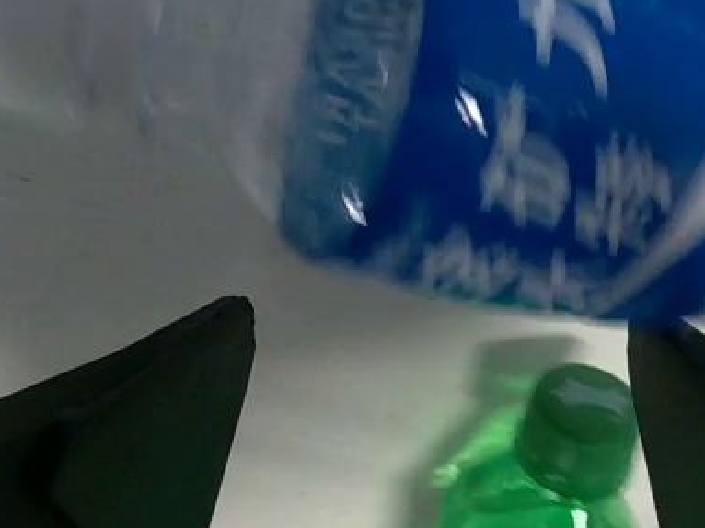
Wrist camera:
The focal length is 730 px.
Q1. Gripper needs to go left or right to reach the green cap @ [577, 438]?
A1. right

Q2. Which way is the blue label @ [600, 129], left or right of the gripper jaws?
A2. right

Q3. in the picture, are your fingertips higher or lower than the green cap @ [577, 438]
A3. higher

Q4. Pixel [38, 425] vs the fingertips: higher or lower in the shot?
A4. lower

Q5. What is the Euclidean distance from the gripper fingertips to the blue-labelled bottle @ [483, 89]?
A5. approx. 2.8 inches

